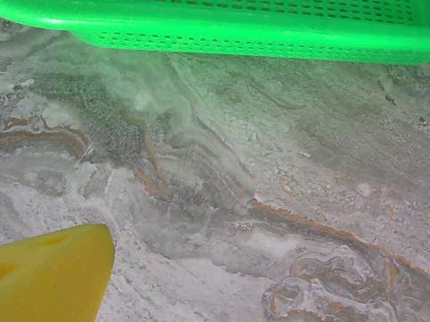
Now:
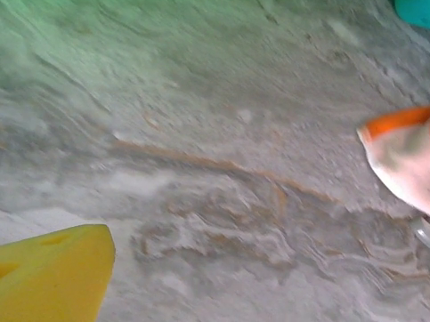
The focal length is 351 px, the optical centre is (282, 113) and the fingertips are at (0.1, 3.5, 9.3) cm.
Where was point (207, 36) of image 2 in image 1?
[335, 112]
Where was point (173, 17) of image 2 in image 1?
[308, 92]
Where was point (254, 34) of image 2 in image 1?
[374, 113]
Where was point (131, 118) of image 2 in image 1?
[269, 183]
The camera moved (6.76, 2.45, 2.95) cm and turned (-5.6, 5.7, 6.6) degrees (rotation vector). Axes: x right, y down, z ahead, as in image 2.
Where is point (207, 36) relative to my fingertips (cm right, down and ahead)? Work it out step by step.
Match in image 1: (335, 112)
Lens distortion: small
Without the rotation = (335, 112) rotated by (5.6, -5.7, -6.6) degrees = (298, 74)
Disparity in x = 298 - 207 = 91 px
Pixels from centre = 298 - 282 = 16 px
Depth = (focal length * move right - pixels from centre * move ahead) / disparity = (351 * 6.76 - 16 * 2.95) / 91 = (2372.76 - 47.2) / 91 = 2325.56 / 91 = 25.6 cm
Right of the camera = (x - centre x) * depth / focal length = (207 - 282) * 25.6 / 351 = -5.5 cm
Down from the camera = (y - centre y) * depth / focal length = (36 - 113) * 25.6 / 351 = -5.6 cm
From the fingertips = (right, down, depth) - fingertips = (-5.5, -5.6, 25.6) - (0.1, 3.5, 9.3) = (-5.6, -9.1, 16.3) cm
Between the fingers? no
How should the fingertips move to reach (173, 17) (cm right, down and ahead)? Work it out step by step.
Match in image 1: (308, 92)
Lens distortion: small
Without the rotation = (308, 92) rotated by (5.6, -5.7, -6.6) degrees = (269, 57)
Disparity in x = 269 - 173 = 96 px
Pixels from centre = 269 - 282 = -13 px
Depth = (focal length * move right - pixels from centre * move ahead) / disparity = (351 * 6.76 - (-13) * 2.95) / 96 = (2372.76 - (-38.35)) / 96 = 2411.11 / 96 = 25.1 cm
Right of the camera = (x - centre x) * depth / focal length = (173 - 282) * 25.1 / 351 = -7.8 cm
Down from the camera = (y - centre y) * depth / focal length = (17 - 113) * 25.1 / 351 = -6.9 cm
From the fingertips = (right, down, depth) - fingertips = (-7.8, -6.9, 25.1) - (0.1, 3.5, 9.3) = (-7.9, -10.4, 15.8) cm
Between the fingers? no
